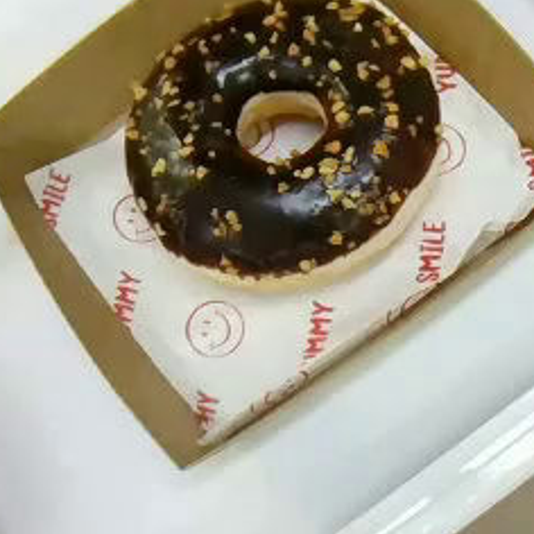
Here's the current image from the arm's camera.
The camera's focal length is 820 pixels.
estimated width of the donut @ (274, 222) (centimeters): 9.1
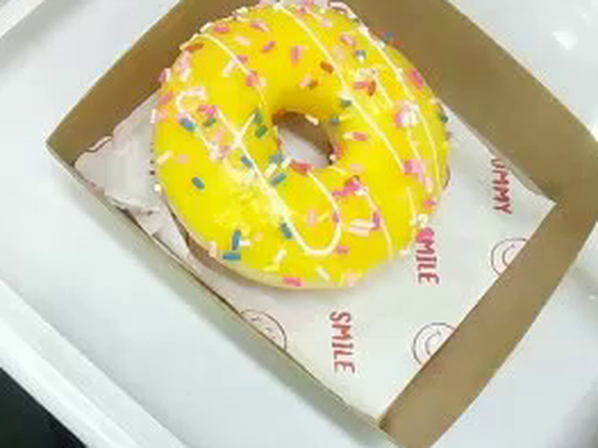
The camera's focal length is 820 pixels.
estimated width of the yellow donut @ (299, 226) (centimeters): 9.1
